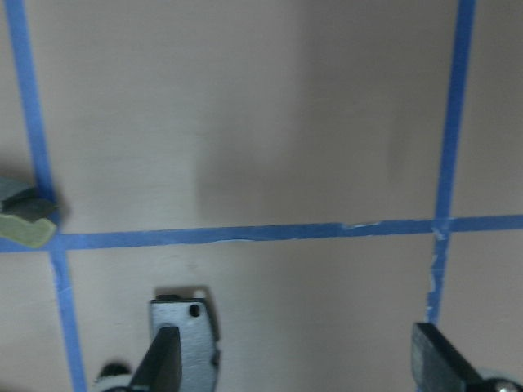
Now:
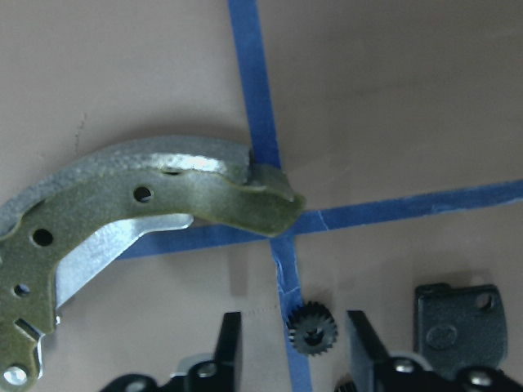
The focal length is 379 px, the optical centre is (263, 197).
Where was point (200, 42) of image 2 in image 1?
[1, 116]
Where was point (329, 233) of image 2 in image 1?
[91, 251]
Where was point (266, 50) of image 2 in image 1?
[45, 126]
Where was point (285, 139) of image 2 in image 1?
[58, 183]
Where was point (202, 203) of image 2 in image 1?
out of view
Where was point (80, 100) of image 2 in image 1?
out of view
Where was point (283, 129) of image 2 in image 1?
[56, 177]
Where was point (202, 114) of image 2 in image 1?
[1, 161]
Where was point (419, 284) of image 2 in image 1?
[158, 294]
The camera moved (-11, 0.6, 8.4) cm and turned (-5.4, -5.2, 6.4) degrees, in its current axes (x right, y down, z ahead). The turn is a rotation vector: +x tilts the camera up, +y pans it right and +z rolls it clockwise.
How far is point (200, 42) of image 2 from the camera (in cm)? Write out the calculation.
Same point in image 1: (1, 116)
Lens distortion: small
Without the rotation = (1, 116) rotated by (5.4, 5.2, -6.4) degrees = (35, 111)
Shift in x = 35 - 200 = -165 px
Pixels from centre = 35 - 263 = -228 px
Depth = (focal length * move right - pixels from centre * move ahead) / shift = (379 * (-11) - (-228) * 8.4) / (-165) = (-4169 - (-1915.2)) / (-165) = -2253.8 / (-165) = 13.7 cm
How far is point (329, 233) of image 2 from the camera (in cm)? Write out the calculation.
Same point in image 1: (91, 251)
Lens distortion: small
Without the rotation = (91, 251) rotated by (5.4, 5.2, -6.4) degrees = (137, 230)
Shift in x = 137 - 329 = -192 px
Pixels from centre = 137 - 263 = -126 px
Depth = (focal length * move right - pixels from centre * move ahead) / shift = (379 * (-11) - (-126) * 8.4) / (-192) = (-4169 - (-1058.4)) / (-192) = -3110.6 / (-192) = 16.2 cm
